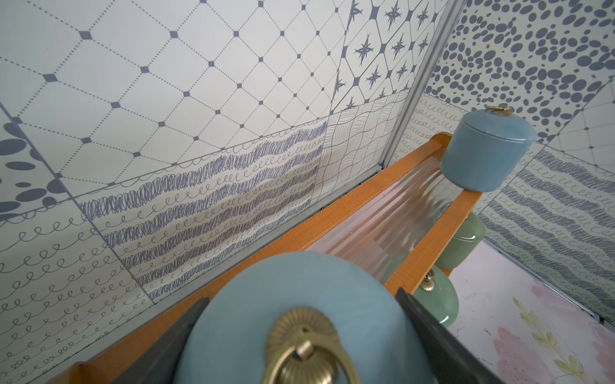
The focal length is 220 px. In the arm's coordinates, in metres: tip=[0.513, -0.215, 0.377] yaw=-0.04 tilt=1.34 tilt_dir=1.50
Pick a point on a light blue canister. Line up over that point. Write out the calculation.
Light blue canister: at (494, 136)
Going straight down, the gripper lands at: (303, 308)
Offset right in the image ≈ 0.213 m
Offset up in the image ≈ 0.177 m
Image right, in the arm's axes = (cos(yaw), sin(yaw)) = (cos(-0.04), sin(-0.04)) = (0.999, -0.040)
Image up, in the arm's axes = (-sin(yaw), cos(yaw)) = (0.040, 0.999)
Move = offset right × image right + offset up × image up = 0.213 × (0.999, -0.040) + 0.177 × (0.040, 0.999) = (0.220, 0.168) m
New position = tip + move = (0.513, -0.215) + (0.220, 0.168) = (0.733, -0.047) m
Distance to move = √(0.220² + 0.168²) = 0.277 m
Lined up already (within 0.02 m)? 0.277 ≥ 0.02, so no
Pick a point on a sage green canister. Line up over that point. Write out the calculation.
Sage green canister: at (468, 236)
Going straight down, the gripper lands at: (303, 308)
Offset right in the image ≈ 0.253 m
Offset up in the image ≈ 0.153 m
Image right, in the arm's axes = (cos(yaw), sin(yaw)) = (cos(-0.04), sin(-0.04)) = (0.999, -0.040)
Image up, in the arm's axes = (-sin(yaw), cos(yaw)) = (0.040, 0.999)
Move = offset right × image right + offset up × image up = 0.253 × (0.999, -0.040) + 0.153 × (0.040, 0.999) = (0.259, 0.143) m
New position = tip + move = (0.513, -0.215) + (0.259, 0.143) = (0.772, -0.072) m
Distance to move = √(0.259² + 0.143²) = 0.296 m
Lined up already (within 0.02 m)? 0.296 ≥ 0.02, so no
